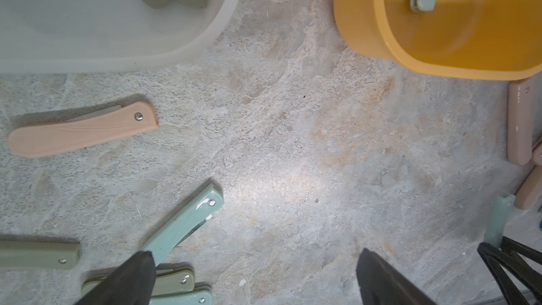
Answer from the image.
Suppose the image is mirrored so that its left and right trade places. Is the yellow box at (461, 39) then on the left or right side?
Left
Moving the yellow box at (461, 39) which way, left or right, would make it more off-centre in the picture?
Right
